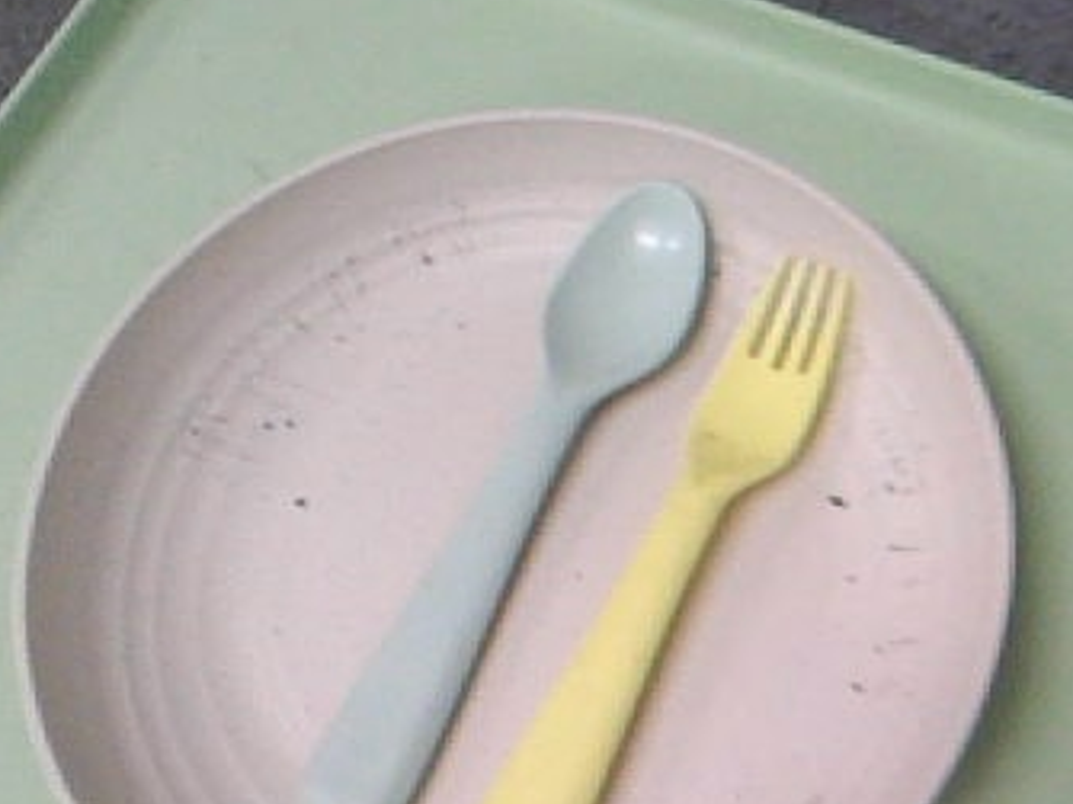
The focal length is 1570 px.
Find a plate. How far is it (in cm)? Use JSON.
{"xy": [280, 430], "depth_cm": 35.4}
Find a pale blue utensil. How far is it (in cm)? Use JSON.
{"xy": [629, 293], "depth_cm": 35.3}
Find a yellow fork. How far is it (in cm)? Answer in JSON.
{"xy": [751, 424], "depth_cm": 34.1}
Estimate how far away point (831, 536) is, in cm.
33.4
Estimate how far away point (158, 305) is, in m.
0.34
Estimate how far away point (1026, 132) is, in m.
0.37
